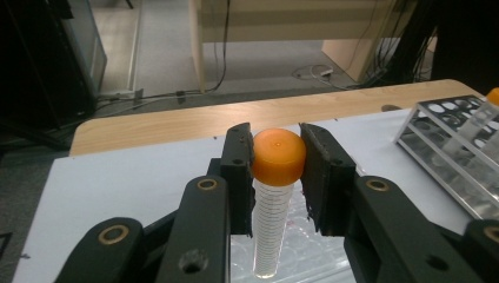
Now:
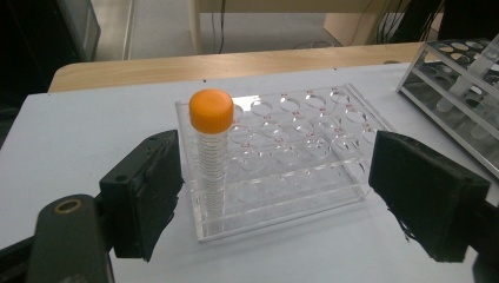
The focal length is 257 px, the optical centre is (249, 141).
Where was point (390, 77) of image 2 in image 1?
[387, 126]
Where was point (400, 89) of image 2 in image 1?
[398, 140]
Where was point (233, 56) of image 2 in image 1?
[240, 105]
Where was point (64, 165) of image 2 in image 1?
hidden
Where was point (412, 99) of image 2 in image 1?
[409, 151]
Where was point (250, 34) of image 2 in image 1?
[250, 59]
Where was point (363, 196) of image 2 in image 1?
hidden
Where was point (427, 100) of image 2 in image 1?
[423, 152]
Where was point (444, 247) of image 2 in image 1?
on the gripper
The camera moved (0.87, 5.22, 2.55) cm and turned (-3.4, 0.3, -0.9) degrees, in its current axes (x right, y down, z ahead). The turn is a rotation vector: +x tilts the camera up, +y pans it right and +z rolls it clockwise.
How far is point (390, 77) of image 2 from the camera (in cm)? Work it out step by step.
Match in image 1: (387, 126)
Lens distortion: small
Without the rotation = (387, 126) rotated by (3.4, -0.3, 0.9) degrees = (386, 113)
Disparity in y = 113 - 77 = 36 px
Pixels from centre = 113 - 141 = -28 px
Depth = (focal length * move down - pixels from centre * move ahead) / disparity = (257 * 5.22 - (-28) * 2.55) / 36 = (1341.54 - (-71.4)) / 36 = 1412.94 / 36 = 39.2 cm
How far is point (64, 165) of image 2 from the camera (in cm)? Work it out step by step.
Match in image 1: hidden, so can't triangulate
Depth by eye: about 23.0 cm
